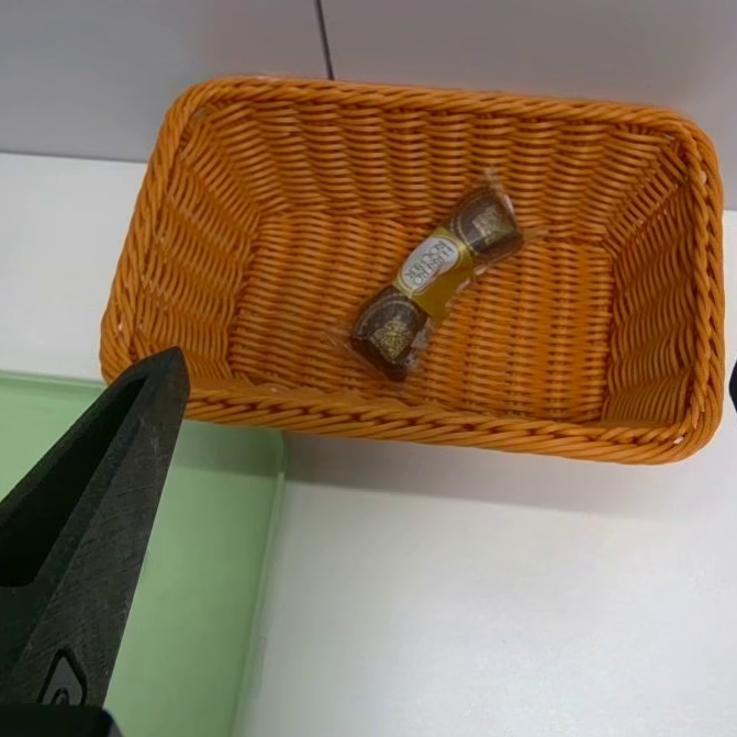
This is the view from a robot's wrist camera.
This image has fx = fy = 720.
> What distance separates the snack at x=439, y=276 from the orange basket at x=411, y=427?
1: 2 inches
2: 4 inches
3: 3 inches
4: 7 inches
2
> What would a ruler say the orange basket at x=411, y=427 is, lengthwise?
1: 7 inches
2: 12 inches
2
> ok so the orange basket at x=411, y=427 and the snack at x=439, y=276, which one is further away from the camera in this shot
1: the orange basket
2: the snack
2
